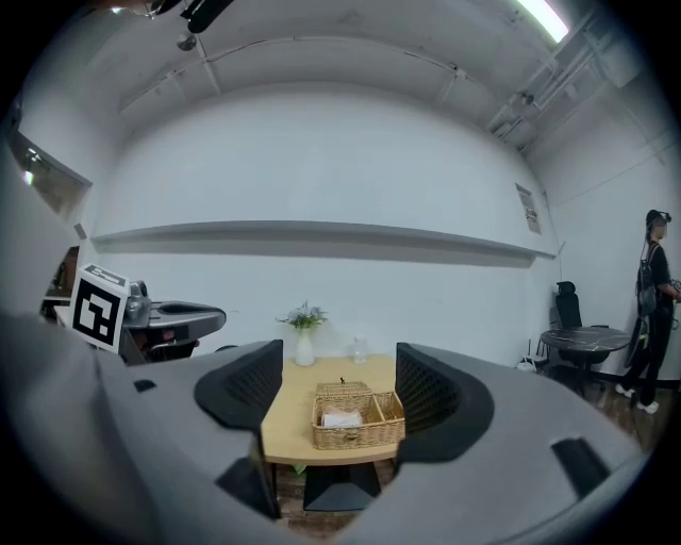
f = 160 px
### Give the depth of the spot at x=462, y=191 relative to the camera.
A: 93cm
B: 44cm
A

### Find the depth of the wicker box located at x=356, y=416.
A: 50cm
B: 34cm
B

### Quick one: the spot at x=303, y=216 or the spot at x=411, y=310, which is farther out from the camera?
A: the spot at x=411, y=310
B: the spot at x=303, y=216
A

### closer one? the spot at x=269, y=334 / the spot at x=464, y=295
A: the spot at x=269, y=334
B: the spot at x=464, y=295
A

### In this photo, does the spot at x=296, y=260 lie less than 200cm from the point the shot was taken from?
A: No
B: Yes
B

### What distance separates the spot at x=247, y=144 from the camera?
A: 46cm
B: 84cm
B

